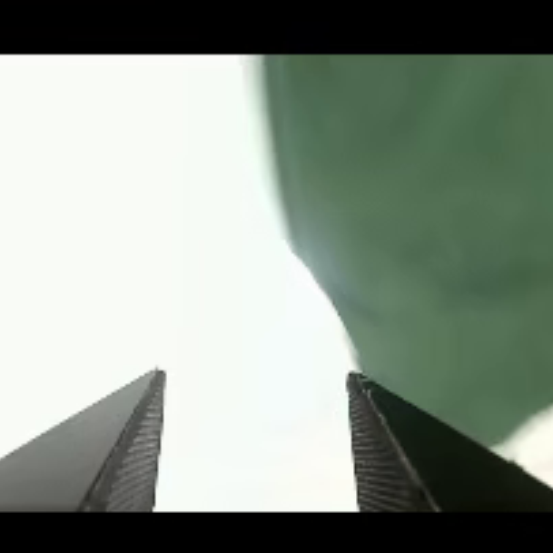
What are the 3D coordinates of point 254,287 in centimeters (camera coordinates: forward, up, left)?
(26.7, -0.4, 0.9)

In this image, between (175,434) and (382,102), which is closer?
(382,102)

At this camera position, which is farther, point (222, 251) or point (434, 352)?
point (434, 352)

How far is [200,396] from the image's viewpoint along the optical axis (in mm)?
292

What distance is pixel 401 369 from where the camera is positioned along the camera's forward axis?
331 mm

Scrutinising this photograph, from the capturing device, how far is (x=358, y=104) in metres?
0.238

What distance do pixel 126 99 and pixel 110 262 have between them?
6.1 centimetres

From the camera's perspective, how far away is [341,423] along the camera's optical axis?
34.0cm

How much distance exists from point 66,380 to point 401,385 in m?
0.168

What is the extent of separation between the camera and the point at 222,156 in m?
0.230

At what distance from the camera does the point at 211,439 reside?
31.2 cm

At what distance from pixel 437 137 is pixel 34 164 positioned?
0.149 meters

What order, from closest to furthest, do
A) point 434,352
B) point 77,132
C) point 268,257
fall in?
point 77,132, point 268,257, point 434,352

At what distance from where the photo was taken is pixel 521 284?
32.7 centimetres

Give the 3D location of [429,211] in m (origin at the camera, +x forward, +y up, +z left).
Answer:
(0.277, 0.027, -0.064)

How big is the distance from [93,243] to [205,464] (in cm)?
14.1

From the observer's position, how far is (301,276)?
272 millimetres

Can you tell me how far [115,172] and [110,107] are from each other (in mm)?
22

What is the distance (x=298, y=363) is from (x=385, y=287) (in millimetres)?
53

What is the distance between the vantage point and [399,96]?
242 mm

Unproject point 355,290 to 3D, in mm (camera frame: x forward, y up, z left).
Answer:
(288, -6, -35)

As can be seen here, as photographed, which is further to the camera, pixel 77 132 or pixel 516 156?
pixel 516 156

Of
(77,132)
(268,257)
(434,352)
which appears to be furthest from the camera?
(434,352)
